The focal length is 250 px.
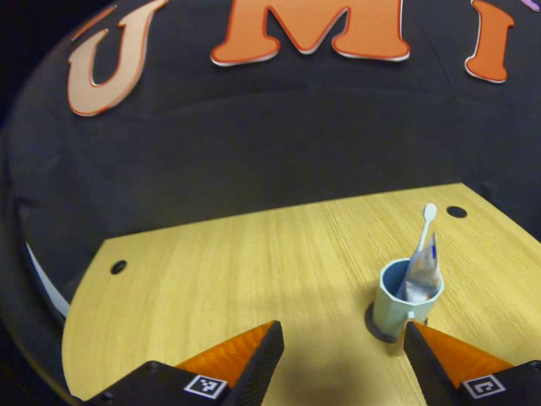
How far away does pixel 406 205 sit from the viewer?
0.430m

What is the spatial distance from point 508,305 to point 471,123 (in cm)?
41.8

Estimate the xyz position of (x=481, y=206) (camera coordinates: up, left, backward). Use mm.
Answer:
(4, -448, -375)

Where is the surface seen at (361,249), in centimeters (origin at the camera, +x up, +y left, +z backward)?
(-8.4, -14.2, -35.4)

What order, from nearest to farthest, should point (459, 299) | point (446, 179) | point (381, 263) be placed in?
1. point (459, 299)
2. point (381, 263)
3. point (446, 179)

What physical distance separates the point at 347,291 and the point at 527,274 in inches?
12.03

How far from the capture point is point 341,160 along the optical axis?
42.5cm

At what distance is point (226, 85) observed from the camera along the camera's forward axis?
33.6 centimetres

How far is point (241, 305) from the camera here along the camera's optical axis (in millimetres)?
304

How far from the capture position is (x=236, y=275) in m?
0.360

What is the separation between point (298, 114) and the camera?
1.208 feet

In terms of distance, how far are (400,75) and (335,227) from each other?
0.331m

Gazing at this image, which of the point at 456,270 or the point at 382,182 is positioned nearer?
the point at 456,270

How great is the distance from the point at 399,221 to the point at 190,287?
38.6 centimetres

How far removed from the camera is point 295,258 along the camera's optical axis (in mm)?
372

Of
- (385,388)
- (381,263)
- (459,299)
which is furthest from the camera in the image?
(381,263)

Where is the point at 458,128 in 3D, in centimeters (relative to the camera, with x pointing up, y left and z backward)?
(19.0, -36.8, -36.6)

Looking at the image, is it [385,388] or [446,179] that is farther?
[446,179]

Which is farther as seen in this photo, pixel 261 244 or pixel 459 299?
pixel 261 244

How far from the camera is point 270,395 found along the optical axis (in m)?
0.178

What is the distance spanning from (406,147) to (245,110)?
306mm

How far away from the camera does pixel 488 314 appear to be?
0.588ft

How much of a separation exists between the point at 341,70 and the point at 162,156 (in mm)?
338
